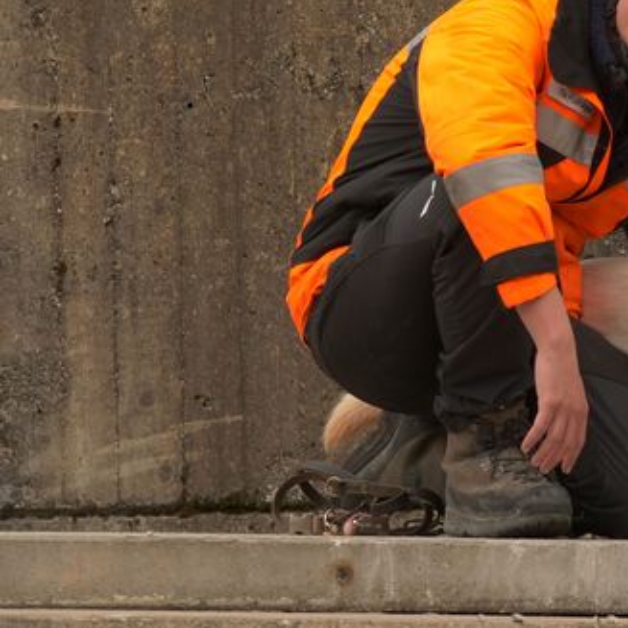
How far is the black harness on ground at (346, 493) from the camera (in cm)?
999.2
